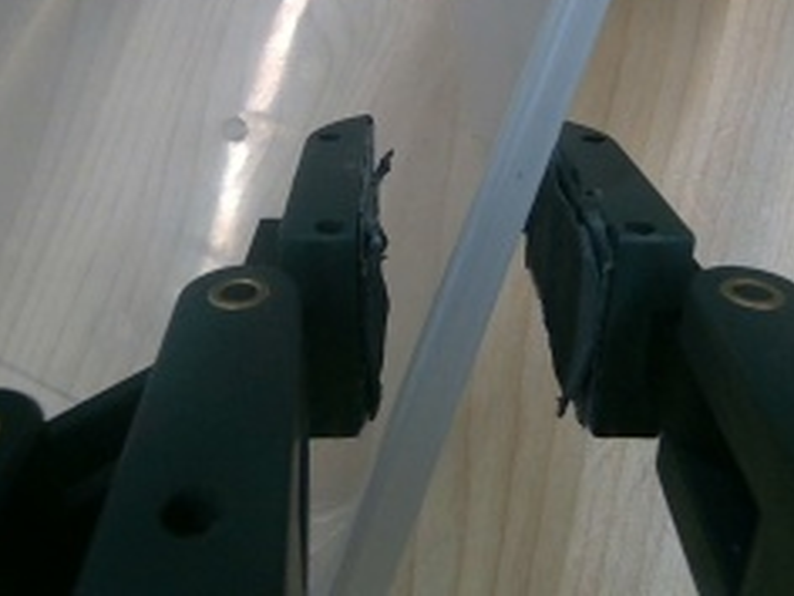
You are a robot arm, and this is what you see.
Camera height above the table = 16.4 cm
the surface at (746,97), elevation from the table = 0.0 cm
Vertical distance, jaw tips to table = 5.4 cm
